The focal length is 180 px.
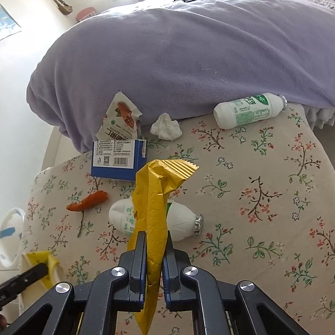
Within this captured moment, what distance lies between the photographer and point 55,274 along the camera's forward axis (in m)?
0.17

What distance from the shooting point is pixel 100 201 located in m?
0.26

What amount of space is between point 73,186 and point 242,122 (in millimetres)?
308

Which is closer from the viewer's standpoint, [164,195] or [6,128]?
[164,195]

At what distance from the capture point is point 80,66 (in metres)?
0.24

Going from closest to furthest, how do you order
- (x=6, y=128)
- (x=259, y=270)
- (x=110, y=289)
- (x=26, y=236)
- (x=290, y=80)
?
1. (x=110, y=289)
2. (x=259, y=270)
3. (x=290, y=80)
4. (x=26, y=236)
5. (x=6, y=128)

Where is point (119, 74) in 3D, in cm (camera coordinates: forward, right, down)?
(23.7, -6.7, -14.0)

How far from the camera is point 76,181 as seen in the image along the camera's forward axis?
313 mm

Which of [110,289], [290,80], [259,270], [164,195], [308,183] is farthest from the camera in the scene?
[290,80]

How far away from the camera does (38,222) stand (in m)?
0.30

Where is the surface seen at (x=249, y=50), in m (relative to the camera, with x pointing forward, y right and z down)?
(0.222, 0.132, -0.188)

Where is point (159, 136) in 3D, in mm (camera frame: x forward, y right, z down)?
(278, -12, -48)

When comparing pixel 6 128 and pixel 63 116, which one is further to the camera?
pixel 6 128

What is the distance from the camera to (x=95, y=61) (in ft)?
0.76

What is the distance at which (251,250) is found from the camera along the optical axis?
0.17 metres

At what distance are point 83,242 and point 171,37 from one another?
0.34 meters

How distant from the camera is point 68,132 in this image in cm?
32.8

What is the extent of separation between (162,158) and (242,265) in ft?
0.60

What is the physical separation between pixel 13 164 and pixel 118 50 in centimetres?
83.9

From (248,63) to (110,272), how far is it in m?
0.31

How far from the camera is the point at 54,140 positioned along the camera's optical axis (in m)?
1.03

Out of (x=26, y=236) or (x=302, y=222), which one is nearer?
(x=302, y=222)

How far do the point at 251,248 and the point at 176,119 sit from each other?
0.21 m
